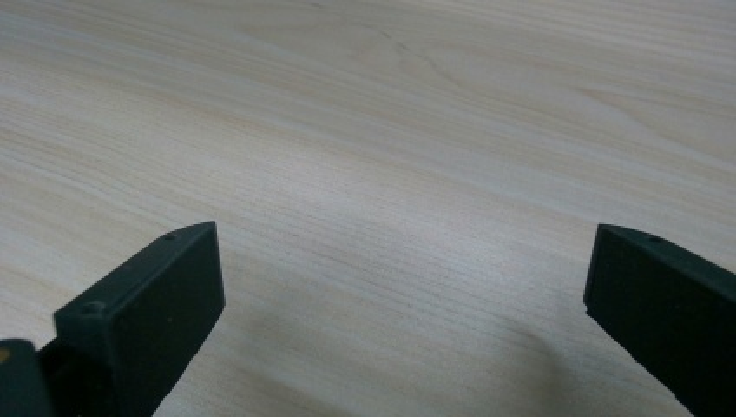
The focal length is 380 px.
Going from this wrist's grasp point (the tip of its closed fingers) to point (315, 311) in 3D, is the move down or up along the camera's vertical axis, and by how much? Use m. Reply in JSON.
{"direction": "down", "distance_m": 0.035}

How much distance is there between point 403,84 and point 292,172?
8.8cm

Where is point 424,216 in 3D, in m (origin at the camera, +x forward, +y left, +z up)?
(0.173, -0.026, -0.004)

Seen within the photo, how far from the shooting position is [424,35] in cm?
25.0

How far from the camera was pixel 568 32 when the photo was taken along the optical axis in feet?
0.825

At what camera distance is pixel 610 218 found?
17.1 centimetres

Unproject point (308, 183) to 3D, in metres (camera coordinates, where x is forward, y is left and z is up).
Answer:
(0.184, 0.029, 0.012)

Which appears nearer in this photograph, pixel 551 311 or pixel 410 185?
pixel 551 311

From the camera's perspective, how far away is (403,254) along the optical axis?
0.163m

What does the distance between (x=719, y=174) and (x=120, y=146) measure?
307 millimetres

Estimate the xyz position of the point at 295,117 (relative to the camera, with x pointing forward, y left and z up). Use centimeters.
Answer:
(20.8, 3.9, 5.0)

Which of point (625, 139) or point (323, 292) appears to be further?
point (625, 139)

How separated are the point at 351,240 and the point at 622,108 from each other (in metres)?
0.171

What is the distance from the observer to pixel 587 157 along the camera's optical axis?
0.191m

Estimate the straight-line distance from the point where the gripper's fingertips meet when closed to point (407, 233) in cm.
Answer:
5.7

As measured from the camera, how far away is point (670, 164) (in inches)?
7.36

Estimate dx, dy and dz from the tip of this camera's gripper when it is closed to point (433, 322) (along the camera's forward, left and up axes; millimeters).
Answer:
(35, -17, -38)

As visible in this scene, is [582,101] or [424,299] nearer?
[424,299]

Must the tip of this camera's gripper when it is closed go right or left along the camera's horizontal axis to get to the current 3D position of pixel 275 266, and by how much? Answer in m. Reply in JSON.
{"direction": "left", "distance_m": 0.048}

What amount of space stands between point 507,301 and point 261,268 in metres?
0.103

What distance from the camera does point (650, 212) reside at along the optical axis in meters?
0.172

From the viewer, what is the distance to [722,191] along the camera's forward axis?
0.177 m

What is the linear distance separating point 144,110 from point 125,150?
0.030m

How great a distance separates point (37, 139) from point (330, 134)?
0.161 m

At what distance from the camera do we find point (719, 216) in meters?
0.170
